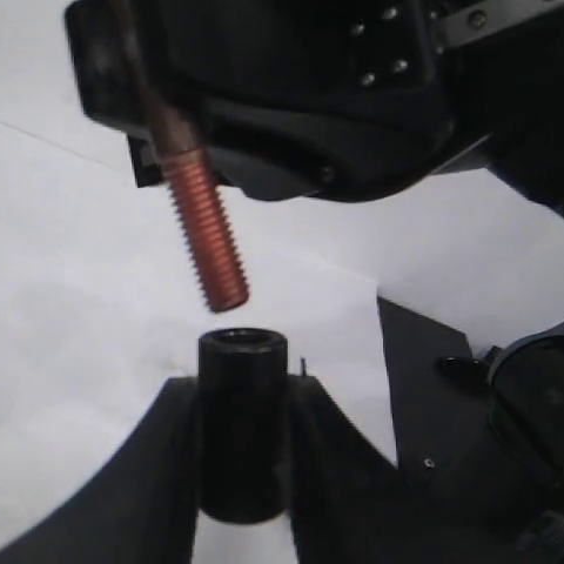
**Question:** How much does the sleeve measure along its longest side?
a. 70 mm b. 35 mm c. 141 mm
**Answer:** b.

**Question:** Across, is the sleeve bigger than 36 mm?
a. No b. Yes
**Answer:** a.

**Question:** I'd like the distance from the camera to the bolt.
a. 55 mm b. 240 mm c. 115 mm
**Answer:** c.

